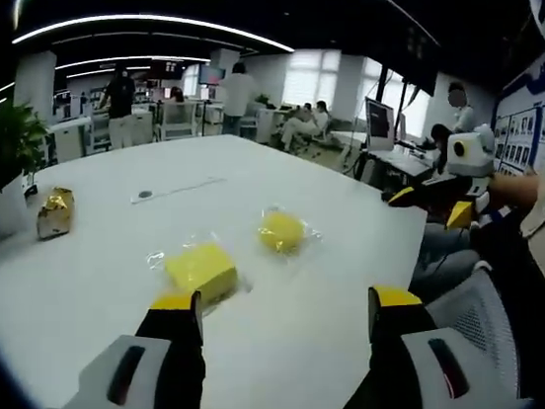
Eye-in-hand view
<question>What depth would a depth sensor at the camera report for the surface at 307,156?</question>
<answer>3.94 m</answer>
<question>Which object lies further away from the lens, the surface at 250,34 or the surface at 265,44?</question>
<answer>the surface at 265,44</answer>
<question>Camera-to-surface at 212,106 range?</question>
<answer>3.45 m</answer>
